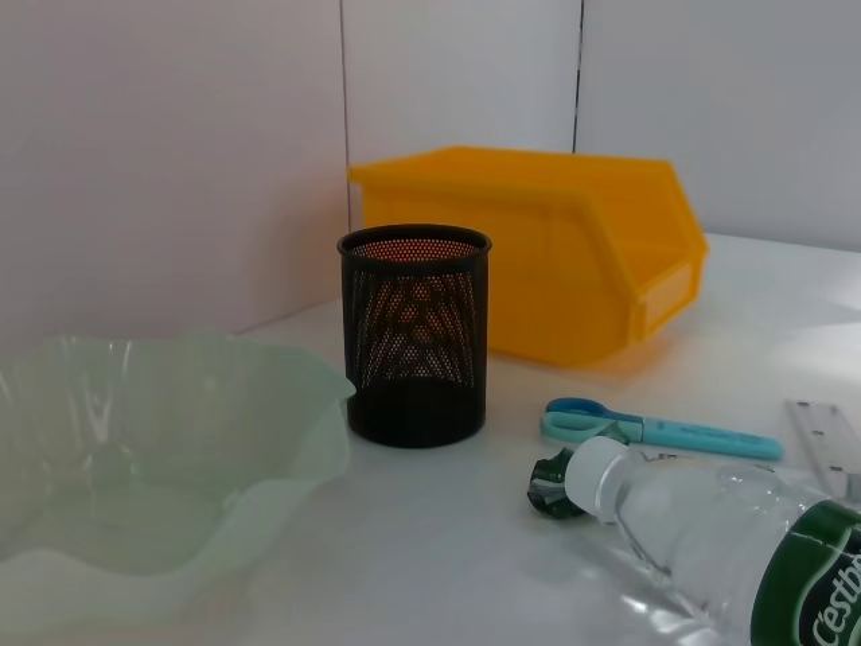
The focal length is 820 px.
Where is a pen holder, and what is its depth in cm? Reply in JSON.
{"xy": [413, 338], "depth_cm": 41.0}
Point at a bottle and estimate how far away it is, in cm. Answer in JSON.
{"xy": [727, 540], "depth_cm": 26.8}
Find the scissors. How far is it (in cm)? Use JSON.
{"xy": [659, 431], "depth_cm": 43.1}
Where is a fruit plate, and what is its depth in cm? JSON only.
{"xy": [271, 459], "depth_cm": 41.6}
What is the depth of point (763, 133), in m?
0.85
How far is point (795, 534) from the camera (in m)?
0.25
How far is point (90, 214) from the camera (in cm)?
47.2
